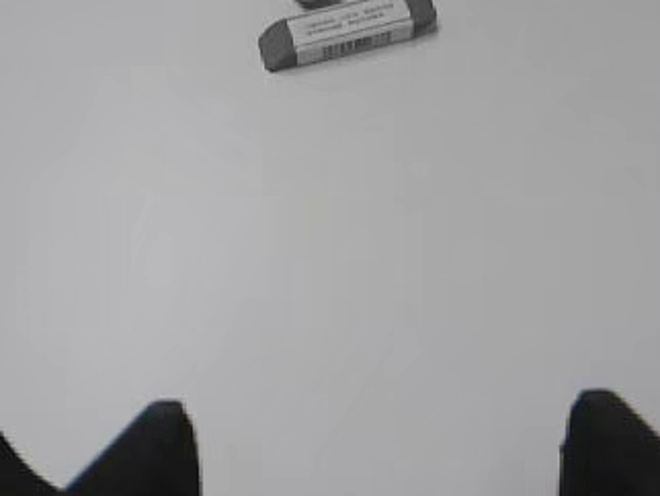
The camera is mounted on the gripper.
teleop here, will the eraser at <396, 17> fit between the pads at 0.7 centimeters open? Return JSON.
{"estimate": false}

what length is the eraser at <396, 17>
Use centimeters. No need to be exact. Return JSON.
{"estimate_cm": 6}

